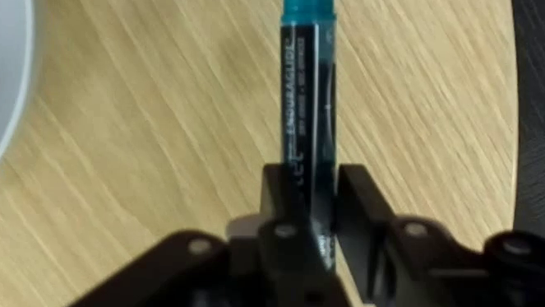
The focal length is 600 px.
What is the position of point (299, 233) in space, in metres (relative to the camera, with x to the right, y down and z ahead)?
(0.005, 0.017, 0.128)

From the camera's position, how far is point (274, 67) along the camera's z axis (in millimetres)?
240

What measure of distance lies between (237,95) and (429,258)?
13.6 cm

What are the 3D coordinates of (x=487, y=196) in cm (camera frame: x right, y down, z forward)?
(8.8, 1.7, 26.2)

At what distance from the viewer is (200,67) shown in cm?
23.8

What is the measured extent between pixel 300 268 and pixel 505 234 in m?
0.05

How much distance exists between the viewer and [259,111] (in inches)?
9.65

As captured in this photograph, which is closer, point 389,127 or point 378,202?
point 378,202

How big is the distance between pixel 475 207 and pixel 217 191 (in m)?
0.11

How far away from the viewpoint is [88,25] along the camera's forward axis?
23.0cm

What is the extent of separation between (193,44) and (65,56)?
0.170 feet

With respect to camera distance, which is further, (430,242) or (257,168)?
(257,168)

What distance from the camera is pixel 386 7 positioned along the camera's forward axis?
0.23m

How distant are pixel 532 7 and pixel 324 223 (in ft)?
3.02

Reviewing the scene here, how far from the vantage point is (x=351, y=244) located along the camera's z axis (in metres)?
0.15

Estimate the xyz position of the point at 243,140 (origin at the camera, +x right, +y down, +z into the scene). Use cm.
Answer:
(-1.2, -0.5, 24.8)

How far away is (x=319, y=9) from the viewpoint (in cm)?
16.4

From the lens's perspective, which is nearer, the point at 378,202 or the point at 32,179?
the point at 378,202

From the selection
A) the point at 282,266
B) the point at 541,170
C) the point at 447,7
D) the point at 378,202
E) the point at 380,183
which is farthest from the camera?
the point at 541,170

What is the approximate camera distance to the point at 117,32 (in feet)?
0.76

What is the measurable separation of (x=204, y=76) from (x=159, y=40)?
0.074ft

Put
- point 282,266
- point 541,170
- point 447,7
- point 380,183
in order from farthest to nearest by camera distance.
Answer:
point 541,170 > point 380,183 > point 447,7 > point 282,266

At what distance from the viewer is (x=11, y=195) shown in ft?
0.82
